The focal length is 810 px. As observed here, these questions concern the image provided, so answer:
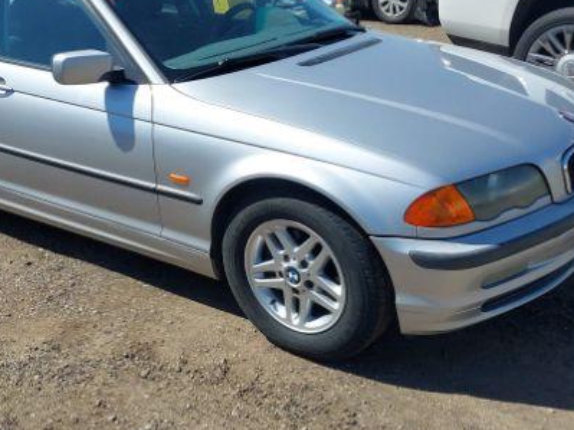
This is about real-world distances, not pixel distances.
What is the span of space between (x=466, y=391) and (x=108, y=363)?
1.47 metres

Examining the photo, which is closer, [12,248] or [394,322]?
[394,322]

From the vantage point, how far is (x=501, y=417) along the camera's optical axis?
120 inches

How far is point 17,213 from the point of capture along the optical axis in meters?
4.31

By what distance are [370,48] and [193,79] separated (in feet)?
3.36

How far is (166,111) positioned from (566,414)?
196 cm

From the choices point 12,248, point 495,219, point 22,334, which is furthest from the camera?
point 12,248

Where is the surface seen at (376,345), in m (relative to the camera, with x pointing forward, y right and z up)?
(3.50, 0.38, -0.56)

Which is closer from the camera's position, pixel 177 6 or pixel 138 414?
pixel 138 414

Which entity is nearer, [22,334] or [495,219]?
[495,219]

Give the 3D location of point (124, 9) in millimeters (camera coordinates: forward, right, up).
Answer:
(3732, -764, 970)

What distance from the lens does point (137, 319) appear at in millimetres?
3751

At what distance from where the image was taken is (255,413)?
122 inches

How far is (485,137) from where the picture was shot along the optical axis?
10.3 ft

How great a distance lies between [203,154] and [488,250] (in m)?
1.19

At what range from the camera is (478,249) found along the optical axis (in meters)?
2.93

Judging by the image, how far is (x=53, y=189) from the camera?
397 centimetres

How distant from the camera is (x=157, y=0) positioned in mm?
3864

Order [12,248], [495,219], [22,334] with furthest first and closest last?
[12,248]
[22,334]
[495,219]

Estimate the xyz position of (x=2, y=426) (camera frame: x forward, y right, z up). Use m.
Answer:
(3.07, -1.10, -0.82)

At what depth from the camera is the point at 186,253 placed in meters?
3.61

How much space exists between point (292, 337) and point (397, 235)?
0.72 meters

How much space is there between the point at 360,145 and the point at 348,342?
2.58 feet
